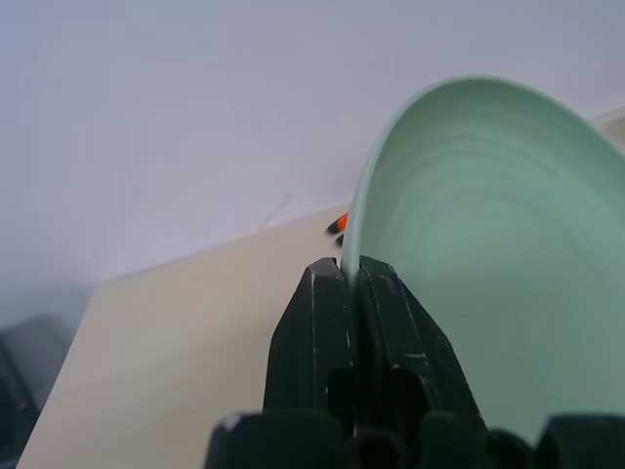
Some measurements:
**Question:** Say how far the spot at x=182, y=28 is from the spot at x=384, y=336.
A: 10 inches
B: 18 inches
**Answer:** B

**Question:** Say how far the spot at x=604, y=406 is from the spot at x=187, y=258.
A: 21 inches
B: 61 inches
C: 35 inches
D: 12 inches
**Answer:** A

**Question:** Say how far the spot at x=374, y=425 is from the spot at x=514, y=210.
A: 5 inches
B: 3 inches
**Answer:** A

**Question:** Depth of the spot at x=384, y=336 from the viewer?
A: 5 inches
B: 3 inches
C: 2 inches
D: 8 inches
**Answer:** B

